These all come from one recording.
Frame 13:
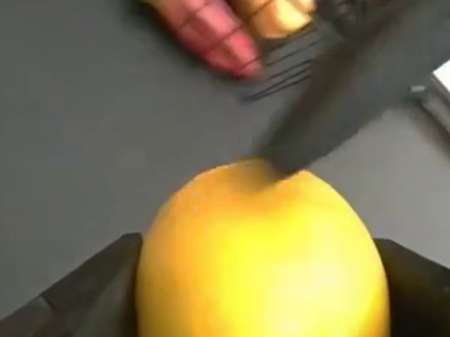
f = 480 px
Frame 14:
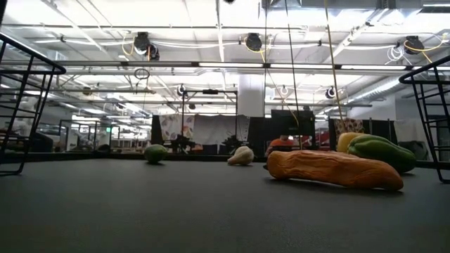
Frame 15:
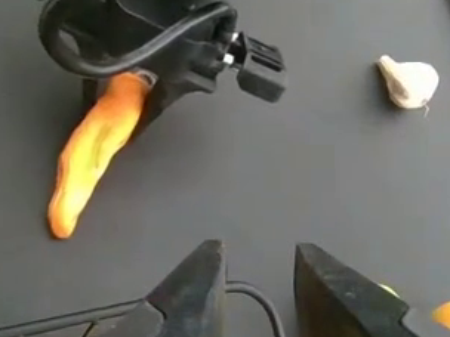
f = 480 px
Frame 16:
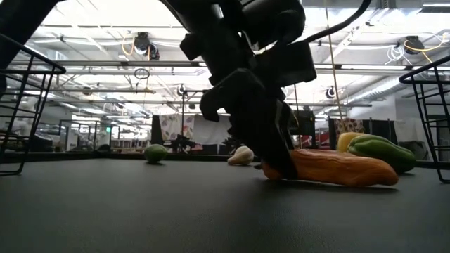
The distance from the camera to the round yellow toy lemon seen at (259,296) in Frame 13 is 3.1 in.
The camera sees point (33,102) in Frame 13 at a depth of 12.4 in.
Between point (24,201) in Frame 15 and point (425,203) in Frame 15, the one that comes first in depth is point (24,201) in Frame 15.
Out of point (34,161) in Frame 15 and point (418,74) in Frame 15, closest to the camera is point (34,161) in Frame 15.
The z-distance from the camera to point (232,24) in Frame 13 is 16.1 in.
